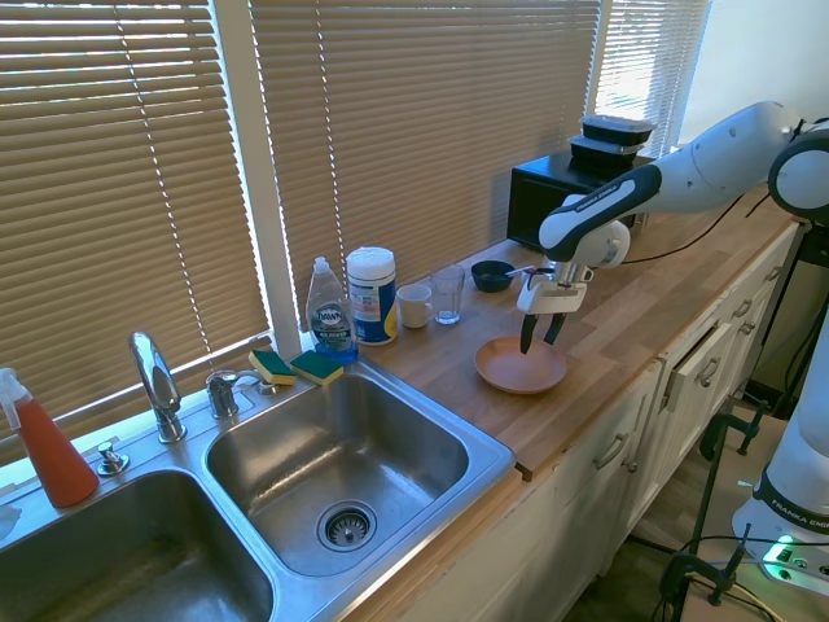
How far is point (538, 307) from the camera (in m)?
1.071
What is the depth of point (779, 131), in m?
0.677
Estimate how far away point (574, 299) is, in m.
1.152
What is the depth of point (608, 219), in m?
0.860
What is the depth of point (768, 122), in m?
0.680
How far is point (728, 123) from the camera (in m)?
0.722
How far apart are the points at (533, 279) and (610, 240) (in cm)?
16.7
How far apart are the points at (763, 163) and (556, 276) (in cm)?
42.8
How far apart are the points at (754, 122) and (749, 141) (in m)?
0.025
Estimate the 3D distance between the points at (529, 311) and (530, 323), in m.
0.047
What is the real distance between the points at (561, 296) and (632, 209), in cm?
31.3
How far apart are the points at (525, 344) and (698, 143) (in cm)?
51.1
